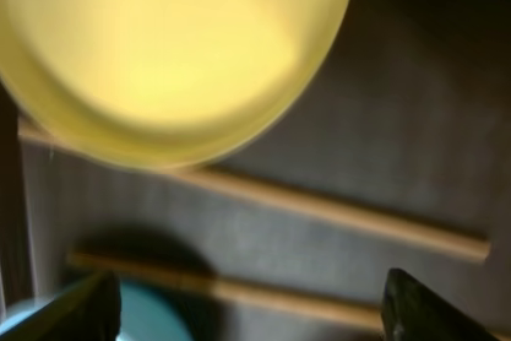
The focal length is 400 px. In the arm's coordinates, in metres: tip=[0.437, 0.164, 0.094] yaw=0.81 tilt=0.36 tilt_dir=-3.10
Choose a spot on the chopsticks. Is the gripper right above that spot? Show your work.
Chopsticks: at (348, 215)
Going straight down, the gripper lands at: (301, 195)
Gap right in the image ~ 0.022 m
Gap up in the image ~ -0.008 m
Image right, in the arm's axes = (cos(yaw), sin(yaw)) = (cos(0.81), sin(0.81)) = (0.689, 0.724)
Image up, in the arm's axes = (-sin(yaw), cos(yaw)) = (-0.724, 0.689)
Move = gap right * image right + gap up * image up = 0.022 * (0.689, 0.724) + (-0.008) * (-0.724, 0.689) = (0.021, 0.010) m
Target = tip + move = (0.437, 0.164) + (0.021, 0.010) = (0.458, 0.174) m
Distance to move = sqrt(0.021**2 + 0.010**2) = 0.023 m
Lined up (within 0.02 m)? 0.023 >= 0.02, so no
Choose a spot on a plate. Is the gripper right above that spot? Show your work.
Plate: at (159, 38)
Going straight down, the gripper lands at: (301, 195)
Gap right in the image ~ -0.070 m
Gap up in the image ~ 0.073 m
Image right, in the arm's axes = (cos(yaw), sin(yaw)) = (cos(0.81), sin(0.81)) = (0.689, 0.724)
Image up, in the arm's axes = (-sin(yaw), cos(yaw)) = (-0.724, 0.689)
Move = gap right * image right + gap up * image up = -0.070 * (0.689, 0.724) + 0.073 * (-0.724, 0.689) = (-0.101, 0.000) m
Target = tip + move = (0.437, 0.164) + (-0.101, 0.000) = (0.336, 0.164) m
Distance to move = sqrt((-0.101)**2 + 0.000**2) = 0.101 m
Lined up (within 0.02 m)? 0.101 >= 0.02, so no
